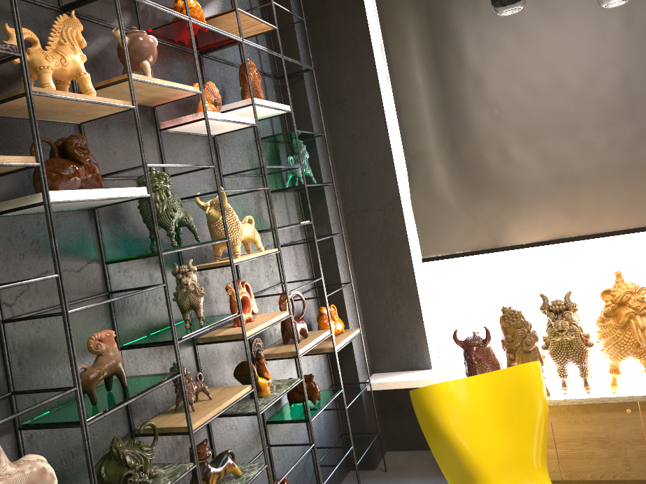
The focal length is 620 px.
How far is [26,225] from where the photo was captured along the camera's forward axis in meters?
2.09

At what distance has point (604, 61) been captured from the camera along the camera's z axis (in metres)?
3.76

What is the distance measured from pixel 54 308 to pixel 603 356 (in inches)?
129

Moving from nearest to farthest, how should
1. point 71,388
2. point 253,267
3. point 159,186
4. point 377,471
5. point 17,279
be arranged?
point 71,388 < point 17,279 < point 159,186 < point 253,267 < point 377,471

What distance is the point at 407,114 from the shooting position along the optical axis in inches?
167

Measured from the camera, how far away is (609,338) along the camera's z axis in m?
3.31

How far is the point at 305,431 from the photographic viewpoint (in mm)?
3813

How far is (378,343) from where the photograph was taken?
450 cm

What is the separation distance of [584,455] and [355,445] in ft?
4.87

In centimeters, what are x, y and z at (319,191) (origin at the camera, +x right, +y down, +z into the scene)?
(-2, -34, 422)

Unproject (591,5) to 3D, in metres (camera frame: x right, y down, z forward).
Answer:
(1.67, -1.47, 3.75)

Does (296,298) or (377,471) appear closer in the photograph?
(296,298)

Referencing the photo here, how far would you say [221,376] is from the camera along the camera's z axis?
306 centimetres

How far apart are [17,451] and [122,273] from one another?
2.50 ft

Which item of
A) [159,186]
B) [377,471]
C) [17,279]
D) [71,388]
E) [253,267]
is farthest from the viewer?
[377,471]

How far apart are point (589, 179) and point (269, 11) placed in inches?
94.4

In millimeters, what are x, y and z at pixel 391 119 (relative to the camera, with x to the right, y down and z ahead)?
(501, -889, 4443)

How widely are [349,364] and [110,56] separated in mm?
2582

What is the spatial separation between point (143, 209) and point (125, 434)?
86cm

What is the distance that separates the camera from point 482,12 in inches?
156

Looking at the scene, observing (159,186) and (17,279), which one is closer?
(17,279)

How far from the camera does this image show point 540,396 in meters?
2.96
